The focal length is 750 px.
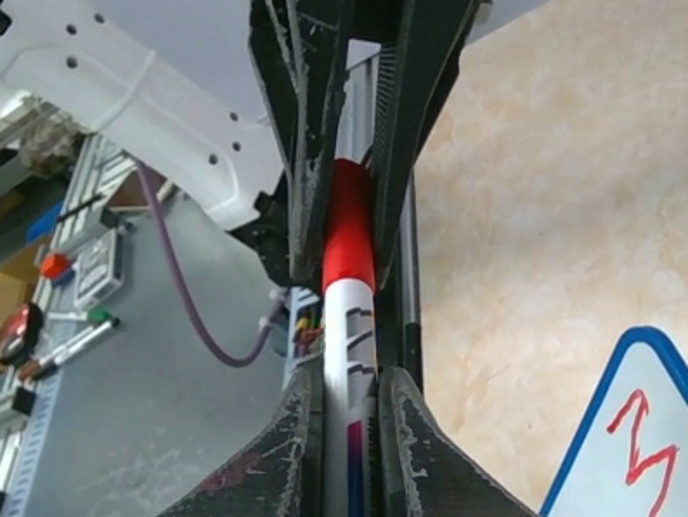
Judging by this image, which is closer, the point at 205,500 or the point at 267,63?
the point at 205,500

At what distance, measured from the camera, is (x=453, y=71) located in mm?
199

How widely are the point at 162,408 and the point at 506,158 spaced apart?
1.298 feet

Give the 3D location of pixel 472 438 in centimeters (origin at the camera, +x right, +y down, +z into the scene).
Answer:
(8.7, 12.0, 49.6)

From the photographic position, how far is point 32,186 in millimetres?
3303

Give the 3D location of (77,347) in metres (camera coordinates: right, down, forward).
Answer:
(-0.302, 0.102, 0.862)

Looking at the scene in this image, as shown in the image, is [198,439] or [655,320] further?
[198,439]

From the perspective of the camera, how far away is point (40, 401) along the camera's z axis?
86.3 centimetres

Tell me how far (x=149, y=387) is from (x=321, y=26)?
0.65m

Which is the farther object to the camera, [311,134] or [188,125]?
[188,125]

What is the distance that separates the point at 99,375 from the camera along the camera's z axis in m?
0.82

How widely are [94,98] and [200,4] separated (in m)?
0.36

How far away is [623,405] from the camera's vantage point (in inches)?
11.04

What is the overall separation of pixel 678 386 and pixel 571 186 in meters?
0.33

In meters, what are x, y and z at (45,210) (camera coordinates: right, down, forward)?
(-1.194, -0.190, 3.073)

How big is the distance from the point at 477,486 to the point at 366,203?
0.10 metres

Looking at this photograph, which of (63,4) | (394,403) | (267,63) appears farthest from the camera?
(63,4)

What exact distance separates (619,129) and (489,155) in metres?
0.11

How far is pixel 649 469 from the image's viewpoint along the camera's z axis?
0.26 metres

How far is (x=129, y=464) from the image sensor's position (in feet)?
2.31

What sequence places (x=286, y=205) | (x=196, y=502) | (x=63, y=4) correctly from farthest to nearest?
(x=286, y=205) > (x=63, y=4) > (x=196, y=502)

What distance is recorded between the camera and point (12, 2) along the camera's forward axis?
0.43 metres

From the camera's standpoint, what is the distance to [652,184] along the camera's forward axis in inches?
20.22
